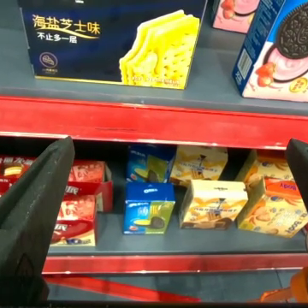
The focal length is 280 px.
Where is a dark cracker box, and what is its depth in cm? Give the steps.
Location: (111, 38)
Opposite edges: (28, 44), (196, 44)
Size in the image = 196 - 28 = 168 px
True size ~ 14.7 cm
Distance from the camera = focal length * true size / size in the image = 280 * 14.7 / 168 = 24.5 cm
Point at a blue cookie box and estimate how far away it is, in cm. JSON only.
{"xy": [300, 43], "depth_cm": 25.6}
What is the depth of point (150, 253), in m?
0.567
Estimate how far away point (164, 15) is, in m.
0.230
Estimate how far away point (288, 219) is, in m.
0.623
